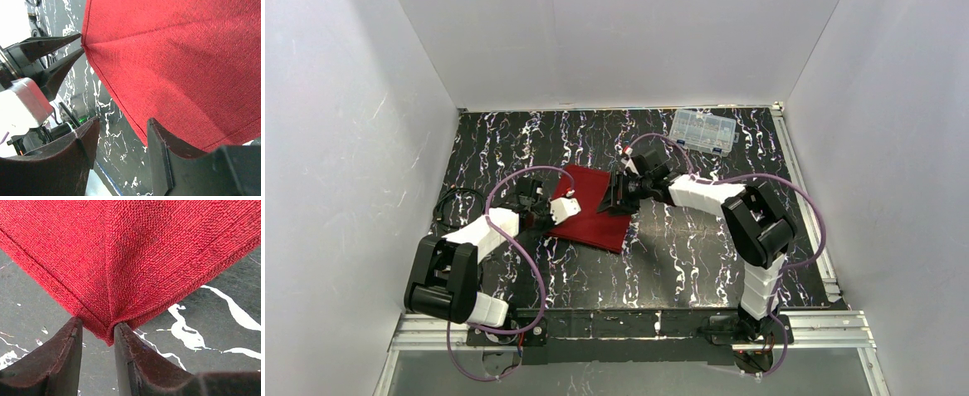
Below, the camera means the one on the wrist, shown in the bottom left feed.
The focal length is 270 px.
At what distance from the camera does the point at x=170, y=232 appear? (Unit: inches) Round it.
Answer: 5 in
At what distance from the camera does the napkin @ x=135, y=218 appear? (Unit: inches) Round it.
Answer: 4 in
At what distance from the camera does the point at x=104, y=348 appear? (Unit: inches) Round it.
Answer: 6 in
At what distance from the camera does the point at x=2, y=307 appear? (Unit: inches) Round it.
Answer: 6 in
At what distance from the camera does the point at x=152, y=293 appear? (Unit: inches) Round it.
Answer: 5 in
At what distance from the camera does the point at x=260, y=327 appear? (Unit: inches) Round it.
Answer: 5 in
